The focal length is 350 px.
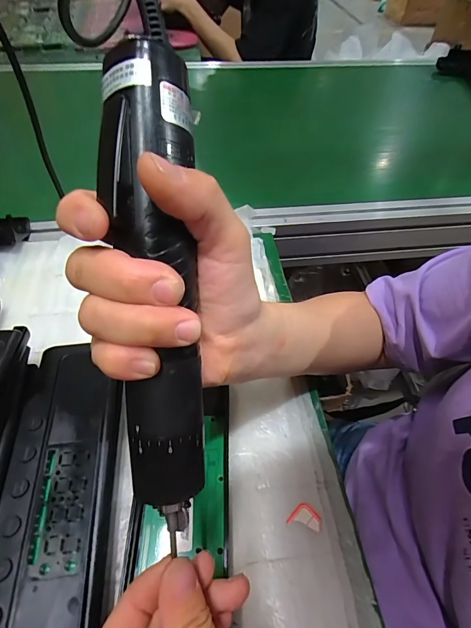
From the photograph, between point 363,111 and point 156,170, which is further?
point 363,111

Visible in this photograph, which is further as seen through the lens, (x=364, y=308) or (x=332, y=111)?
(x=332, y=111)

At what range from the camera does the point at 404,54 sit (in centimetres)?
127.6

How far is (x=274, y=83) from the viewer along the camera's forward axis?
860 mm

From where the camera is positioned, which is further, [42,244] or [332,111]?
[332,111]

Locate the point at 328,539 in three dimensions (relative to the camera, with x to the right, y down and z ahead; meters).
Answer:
(0.065, 0.158, 0.246)

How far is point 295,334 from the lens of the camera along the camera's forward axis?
0.227 metres

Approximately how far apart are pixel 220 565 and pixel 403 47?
1.651 meters

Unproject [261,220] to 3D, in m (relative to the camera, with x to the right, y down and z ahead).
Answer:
(0.035, -0.127, 0.477)

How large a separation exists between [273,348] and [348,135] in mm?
1048

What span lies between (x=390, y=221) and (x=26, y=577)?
52.7cm

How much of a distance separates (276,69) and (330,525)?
97.7 cm

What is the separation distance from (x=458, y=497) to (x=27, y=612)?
26.8cm

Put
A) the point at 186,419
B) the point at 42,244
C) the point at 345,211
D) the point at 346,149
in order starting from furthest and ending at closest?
1. the point at 346,149
2. the point at 345,211
3. the point at 42,244
4. the point at 186,419

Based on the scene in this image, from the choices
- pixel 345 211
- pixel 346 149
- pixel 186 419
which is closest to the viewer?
pixel 186 419

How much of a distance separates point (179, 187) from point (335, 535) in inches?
9.95

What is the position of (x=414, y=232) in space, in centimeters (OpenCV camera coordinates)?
(26.1, -12.0, 51.2)

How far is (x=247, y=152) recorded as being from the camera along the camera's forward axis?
1089 millimetres

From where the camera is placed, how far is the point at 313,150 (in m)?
1.097

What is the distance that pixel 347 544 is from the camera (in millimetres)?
245

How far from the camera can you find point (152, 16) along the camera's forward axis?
160 millimetres

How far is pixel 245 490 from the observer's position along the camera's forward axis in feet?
0.855

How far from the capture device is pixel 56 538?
212mm
